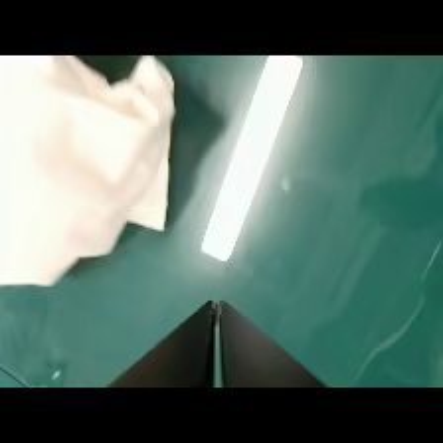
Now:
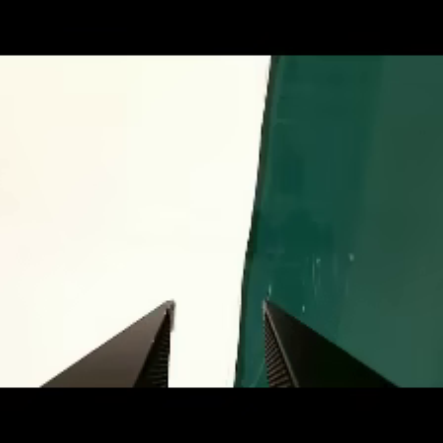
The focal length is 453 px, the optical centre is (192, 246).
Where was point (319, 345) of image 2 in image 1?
on the gripper
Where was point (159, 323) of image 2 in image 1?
on the gripper
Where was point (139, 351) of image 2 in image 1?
on the gripper
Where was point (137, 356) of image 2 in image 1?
on the gripper
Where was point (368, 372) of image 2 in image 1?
on the gripper
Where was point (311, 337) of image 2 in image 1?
on the gripper
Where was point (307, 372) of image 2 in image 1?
on the gripper
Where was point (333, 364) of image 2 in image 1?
on the gripper
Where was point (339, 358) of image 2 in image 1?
on the gripper
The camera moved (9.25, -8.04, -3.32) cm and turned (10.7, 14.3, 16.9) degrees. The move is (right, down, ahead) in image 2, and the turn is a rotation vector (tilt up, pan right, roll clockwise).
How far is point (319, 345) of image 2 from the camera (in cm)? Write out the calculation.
Same point in image 1: it moves with the camera, so can't triangulate
Depth by eye ≈ 12.5 cm
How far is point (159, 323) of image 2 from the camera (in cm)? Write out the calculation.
Same point in image 1: it moves with the camera, so can't triangulate
Depth by eye ≈ 14.4 cm
